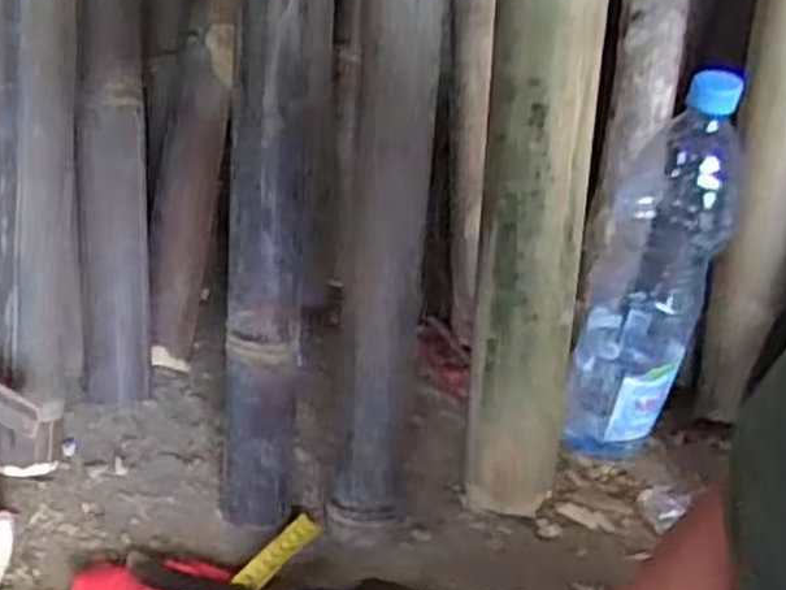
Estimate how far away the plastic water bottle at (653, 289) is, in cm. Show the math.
Endpoints: (720, 69), (591, 457)
Actual size ≈ 32.5 cm
Size in the image = √((720 − 591)² + (457 − 69)²) = 409 px
Focal length ≈ 1000 px
Depth = focal length × actual size ÷ size in the image = 1000 × 32.5 ÷ 409 = 79.5 cm
